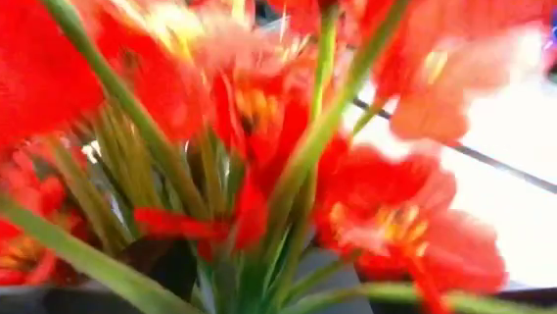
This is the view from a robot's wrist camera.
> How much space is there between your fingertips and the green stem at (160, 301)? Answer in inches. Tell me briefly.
The distance separating the green stem at (160, 301) from the fingertips is 2.1 in.
